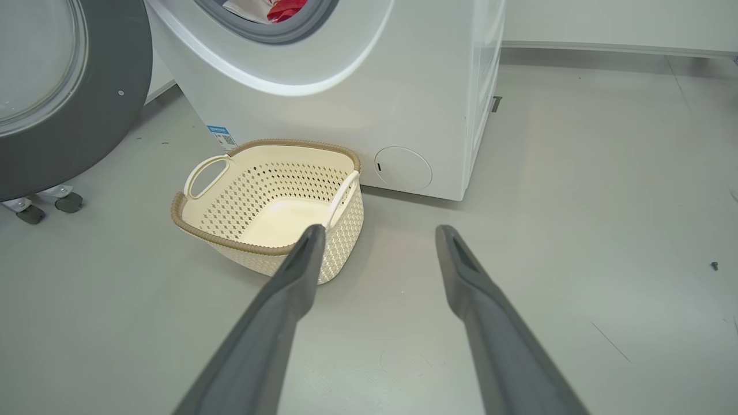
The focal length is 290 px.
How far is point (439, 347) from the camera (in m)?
0.412
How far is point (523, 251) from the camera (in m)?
0.488
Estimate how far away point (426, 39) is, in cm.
35.0
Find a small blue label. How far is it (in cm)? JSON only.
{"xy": [221, 135], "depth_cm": 66.2}
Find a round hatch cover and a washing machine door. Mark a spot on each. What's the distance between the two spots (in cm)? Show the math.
Round hatch cover: pixel (402, 168), depth ≈ 53.3 cm
Washing machine door: pixel (63, 115), depth ≈ 38.3 cm
Gap across the image ≈ 49.4 cm
Depth gap = 53.3 - 38.3 = 15.0 cm
Straight-line distance = √(gap across the image² + depth gap²) = √(49.4² + 15.0²) = 51.6 cm
